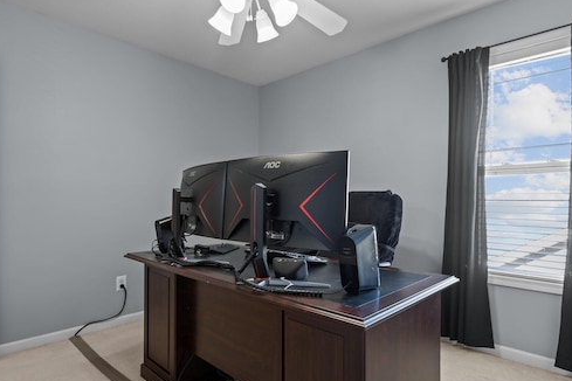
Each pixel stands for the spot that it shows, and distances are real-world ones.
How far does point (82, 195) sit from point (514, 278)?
337 centimetres

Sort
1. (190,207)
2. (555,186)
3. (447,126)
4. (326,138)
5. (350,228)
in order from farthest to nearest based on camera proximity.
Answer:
(326,138), (447,126), (555,186), (190,207), (350,228)

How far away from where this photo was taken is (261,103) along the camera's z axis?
443 centimetres

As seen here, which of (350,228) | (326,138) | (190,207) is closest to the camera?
(350,228)

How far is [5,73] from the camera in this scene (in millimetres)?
2565

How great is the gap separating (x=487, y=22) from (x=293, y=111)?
2009 mm

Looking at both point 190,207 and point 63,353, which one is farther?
point 63,353

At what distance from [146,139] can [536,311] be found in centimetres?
342

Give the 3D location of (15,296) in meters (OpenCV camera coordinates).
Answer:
(-1.99, 0.78, 2.55)

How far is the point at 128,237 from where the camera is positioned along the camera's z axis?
125 inches

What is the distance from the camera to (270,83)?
4297 millimetres

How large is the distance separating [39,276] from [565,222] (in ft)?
12.3

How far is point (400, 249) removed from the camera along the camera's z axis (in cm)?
303

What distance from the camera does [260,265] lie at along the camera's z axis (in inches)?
52.5

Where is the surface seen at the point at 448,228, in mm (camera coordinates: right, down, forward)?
(1243, 294, 2652)

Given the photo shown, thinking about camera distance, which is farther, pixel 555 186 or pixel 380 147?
pixel 380 147

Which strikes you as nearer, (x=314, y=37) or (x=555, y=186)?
(x=555, y=186)

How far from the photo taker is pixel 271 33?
6.90 feet

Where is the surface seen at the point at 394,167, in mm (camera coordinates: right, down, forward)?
(968, -198, 3118)

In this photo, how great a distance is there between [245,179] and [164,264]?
2.21 ft

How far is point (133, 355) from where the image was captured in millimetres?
2424

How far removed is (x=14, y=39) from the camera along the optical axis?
2.62 metres

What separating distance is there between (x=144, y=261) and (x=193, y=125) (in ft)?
6.89
